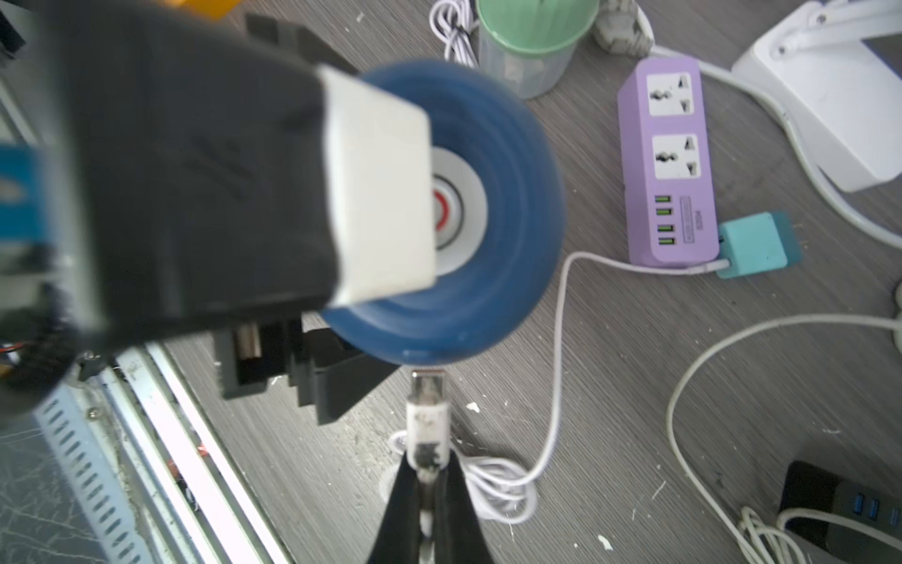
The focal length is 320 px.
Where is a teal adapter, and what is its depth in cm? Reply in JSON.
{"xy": [757, 245], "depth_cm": 23.4}
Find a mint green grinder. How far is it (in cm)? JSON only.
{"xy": [532, 39], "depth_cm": 22.0}
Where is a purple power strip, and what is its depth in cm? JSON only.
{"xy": [666, 166], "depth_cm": 24.3}
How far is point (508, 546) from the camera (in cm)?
24.9
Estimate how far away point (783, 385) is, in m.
0.245
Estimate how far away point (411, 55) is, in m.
0.310
